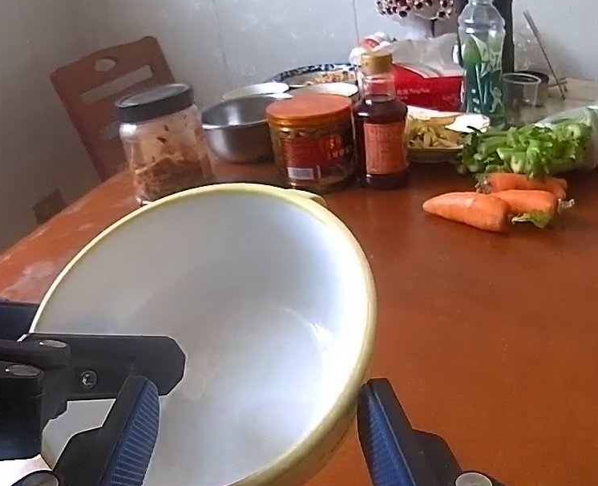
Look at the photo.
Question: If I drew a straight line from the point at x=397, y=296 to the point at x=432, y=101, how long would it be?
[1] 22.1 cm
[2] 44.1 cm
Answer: 2

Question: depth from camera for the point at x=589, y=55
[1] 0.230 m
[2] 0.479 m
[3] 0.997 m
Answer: 3

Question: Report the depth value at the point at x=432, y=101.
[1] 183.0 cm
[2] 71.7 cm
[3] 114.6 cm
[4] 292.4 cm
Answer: 2

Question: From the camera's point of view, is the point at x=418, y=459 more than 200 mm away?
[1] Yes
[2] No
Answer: 2

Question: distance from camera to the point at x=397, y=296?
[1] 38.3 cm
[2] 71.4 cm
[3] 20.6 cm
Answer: 1

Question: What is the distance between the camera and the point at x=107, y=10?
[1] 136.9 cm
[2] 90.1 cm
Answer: 1

